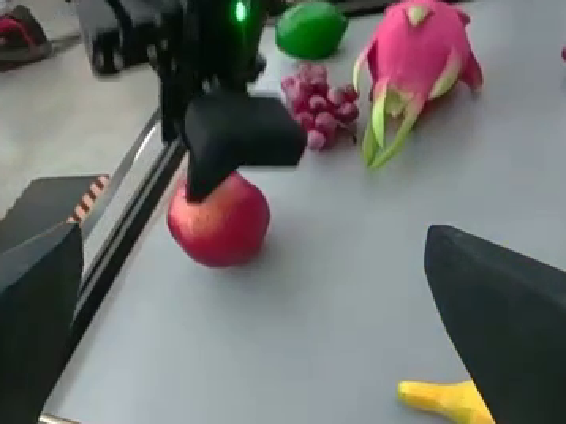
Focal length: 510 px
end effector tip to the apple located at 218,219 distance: 28.4 cm
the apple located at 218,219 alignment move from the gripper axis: left by 0.4 cm, down by 12.3 cm
